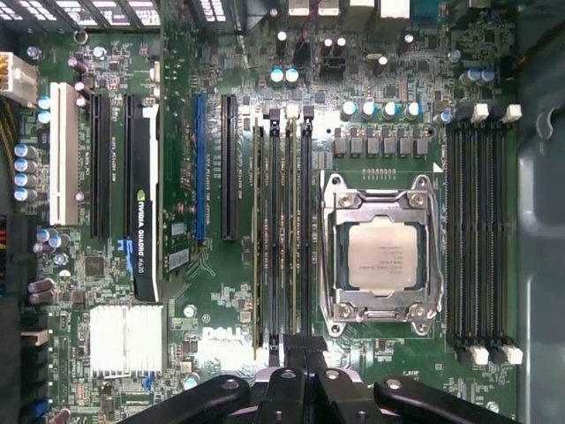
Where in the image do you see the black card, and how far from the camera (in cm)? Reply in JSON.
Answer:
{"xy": [146, 222], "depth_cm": 15.4}

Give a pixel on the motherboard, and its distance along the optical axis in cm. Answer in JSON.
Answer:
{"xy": [213, 292], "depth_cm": 22.3}

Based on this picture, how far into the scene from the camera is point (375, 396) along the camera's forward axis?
10.5cm

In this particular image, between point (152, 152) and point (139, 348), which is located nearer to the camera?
point (152, 152)

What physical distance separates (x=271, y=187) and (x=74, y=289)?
14.2 cm

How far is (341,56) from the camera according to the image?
0.23m

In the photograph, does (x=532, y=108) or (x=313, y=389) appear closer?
(x=313, y=389)

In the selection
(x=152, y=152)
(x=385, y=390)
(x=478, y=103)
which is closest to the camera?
(x=385, y=390)

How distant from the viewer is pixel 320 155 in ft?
0.74

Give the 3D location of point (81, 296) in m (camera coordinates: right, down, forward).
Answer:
(-0.127, 0.050, 0.220)

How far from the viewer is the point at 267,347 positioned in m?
0.22

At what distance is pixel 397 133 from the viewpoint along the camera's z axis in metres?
0.22

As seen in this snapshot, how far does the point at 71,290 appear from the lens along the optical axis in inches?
8.75

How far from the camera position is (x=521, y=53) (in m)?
0.22

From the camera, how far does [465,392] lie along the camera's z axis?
0.22m

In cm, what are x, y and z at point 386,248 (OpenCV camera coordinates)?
(6.5, 2.0, 21.8)

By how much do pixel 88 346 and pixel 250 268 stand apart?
0.379 ft

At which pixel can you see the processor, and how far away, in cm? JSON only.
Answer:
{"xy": [381, 254], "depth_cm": 21.8}

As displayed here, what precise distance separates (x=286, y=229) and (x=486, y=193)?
0.13 metres

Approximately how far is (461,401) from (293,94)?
18.7 centimetres
